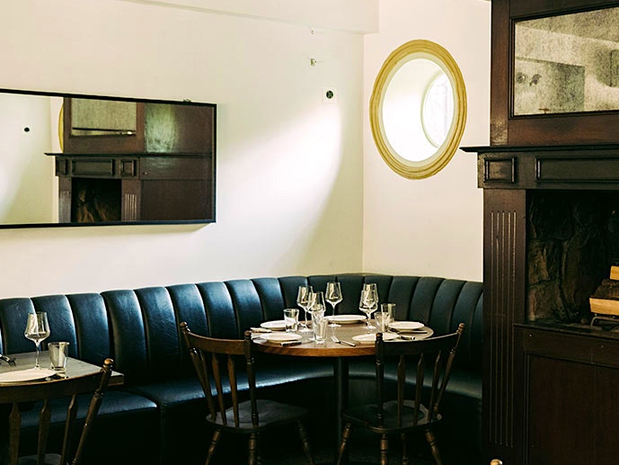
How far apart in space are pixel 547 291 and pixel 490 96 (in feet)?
3.54

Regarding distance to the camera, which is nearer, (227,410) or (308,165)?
(227,410)

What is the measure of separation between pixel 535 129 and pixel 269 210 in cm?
216

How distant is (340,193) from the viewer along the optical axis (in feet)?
21.0

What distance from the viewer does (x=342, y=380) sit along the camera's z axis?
14.8 ft

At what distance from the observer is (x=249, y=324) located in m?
5.64

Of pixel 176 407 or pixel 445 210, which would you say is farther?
pixel 445 210

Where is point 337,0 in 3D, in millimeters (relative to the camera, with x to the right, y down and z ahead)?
(185, -1476, 6148)

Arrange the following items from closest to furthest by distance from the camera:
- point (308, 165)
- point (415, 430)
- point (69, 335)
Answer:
point (415, 430) → point (69, 335) → point (308, 165)

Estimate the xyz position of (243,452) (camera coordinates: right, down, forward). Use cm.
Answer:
(-33, 114, 505)

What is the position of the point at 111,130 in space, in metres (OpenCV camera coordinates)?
(-1.04, -0.55, 5.39)

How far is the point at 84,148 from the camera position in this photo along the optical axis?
5.33 meters

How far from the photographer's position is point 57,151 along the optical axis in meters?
5.25

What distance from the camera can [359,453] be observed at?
535cm

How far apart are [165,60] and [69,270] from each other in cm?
128

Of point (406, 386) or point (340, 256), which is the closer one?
point (406, 386)

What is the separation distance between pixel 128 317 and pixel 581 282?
7.70ft

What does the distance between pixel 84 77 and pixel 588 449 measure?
3228mm

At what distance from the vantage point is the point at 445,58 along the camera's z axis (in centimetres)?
577

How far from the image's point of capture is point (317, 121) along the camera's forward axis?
623 centimetres

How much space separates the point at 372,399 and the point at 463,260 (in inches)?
42.9

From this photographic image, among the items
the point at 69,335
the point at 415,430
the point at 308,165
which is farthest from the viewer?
the point at 308,165

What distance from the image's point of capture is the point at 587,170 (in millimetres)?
4043
